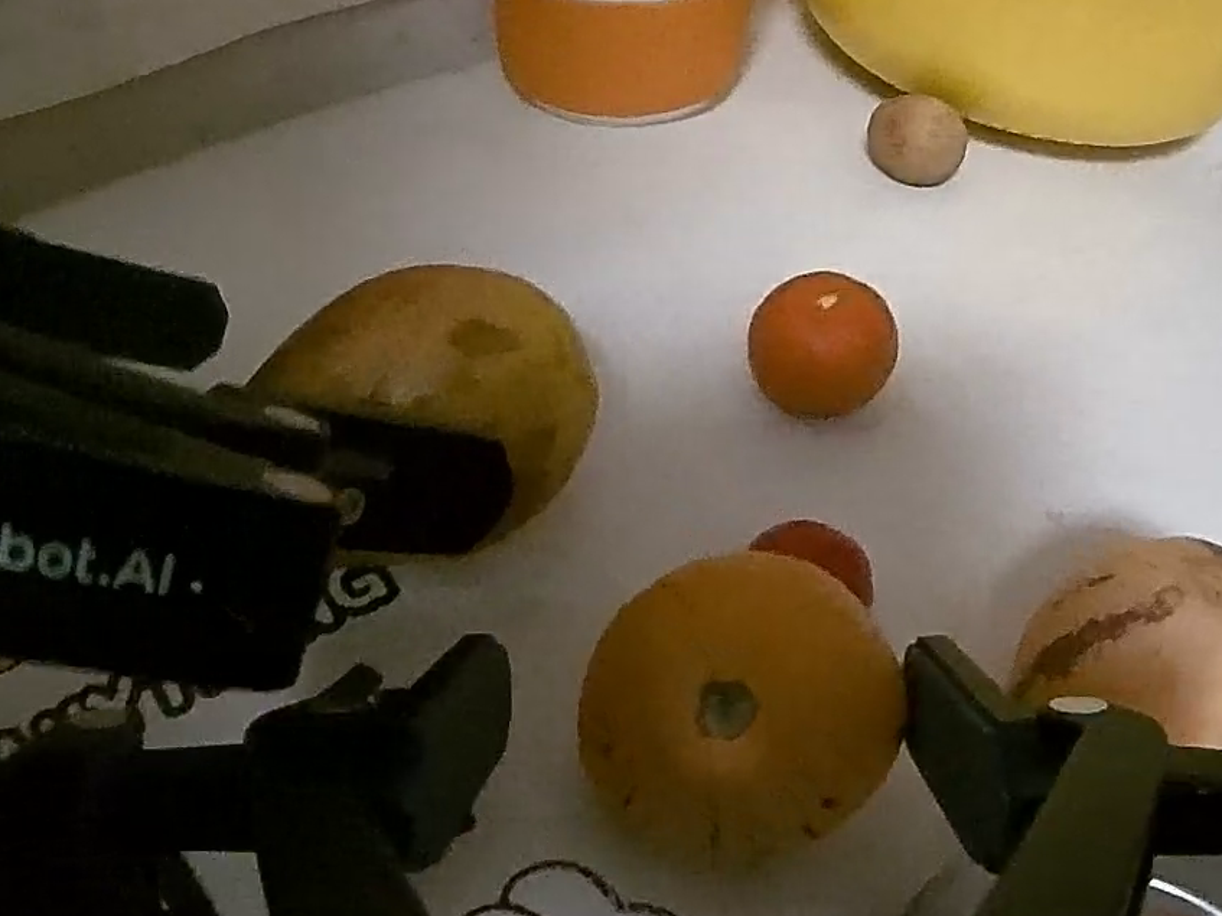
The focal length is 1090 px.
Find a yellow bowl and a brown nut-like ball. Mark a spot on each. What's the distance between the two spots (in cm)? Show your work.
Yellow bowl: pixel (1048, 15), depth: about 27.6 cm
Brown nut-like ball: pixel (919, 137), depth: about 29.9 cm
Gap across the image: about 4.6 cm
Depth gap = 29.9 - 27.6 = 2.3 cm
Distance = sqrt(gap across the image^2 + depth gap^2) = sqrt(4.6^2 + 2.3^2) = 5.1 cm
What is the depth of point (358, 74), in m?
0.316
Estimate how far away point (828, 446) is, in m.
0.233
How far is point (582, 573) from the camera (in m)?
0.202
